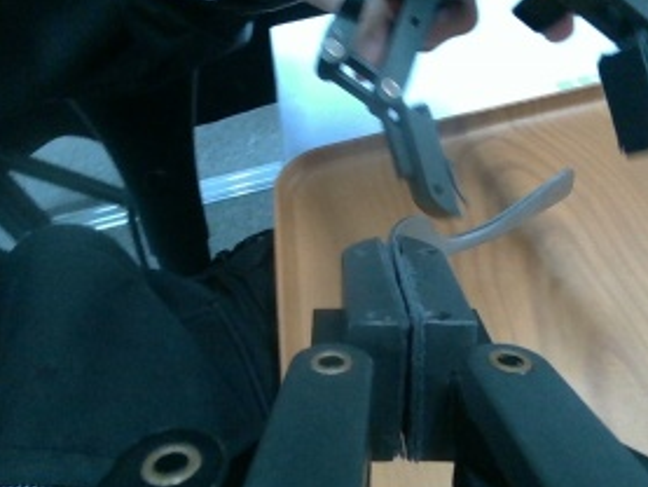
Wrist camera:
est. distance point (487, 169) to point (614, 399) (cm):
15
point (614, 399) depth value (cm):
20
point (588, 172) farther than point (497, 314) by (cm):
5
distant one of point (513, 312), point (71, 162):
point (71, 162)
